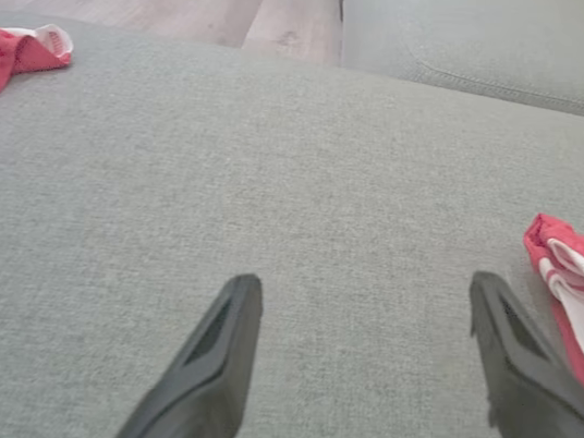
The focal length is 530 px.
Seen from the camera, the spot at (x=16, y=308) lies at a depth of 0.21 m.
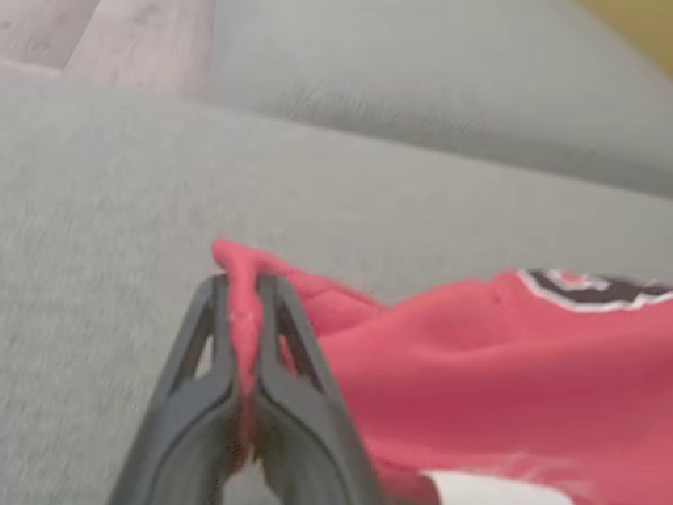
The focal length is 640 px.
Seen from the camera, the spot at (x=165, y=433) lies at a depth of 0.07 m.
